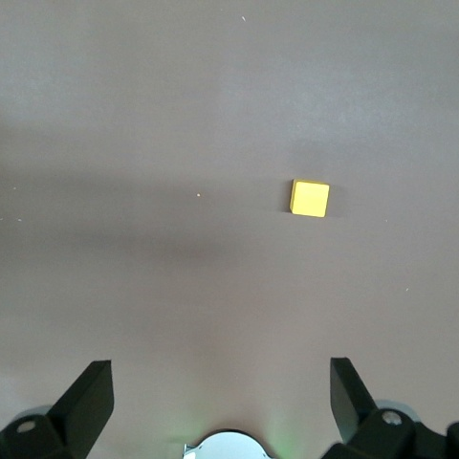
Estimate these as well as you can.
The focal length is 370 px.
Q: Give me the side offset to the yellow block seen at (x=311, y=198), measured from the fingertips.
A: 11.2 cm right, roughly.
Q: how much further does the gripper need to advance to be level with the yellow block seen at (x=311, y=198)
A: I'd say 40.0 cm.
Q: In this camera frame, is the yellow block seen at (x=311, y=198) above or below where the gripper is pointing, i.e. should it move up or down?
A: Up, as the camera sees it.
